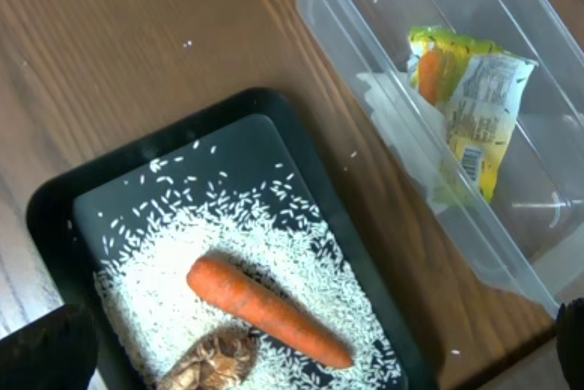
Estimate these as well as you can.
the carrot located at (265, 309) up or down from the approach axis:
Down.
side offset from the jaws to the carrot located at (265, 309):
4.3 cm to the left.
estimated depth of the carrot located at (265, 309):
33.8 cm.
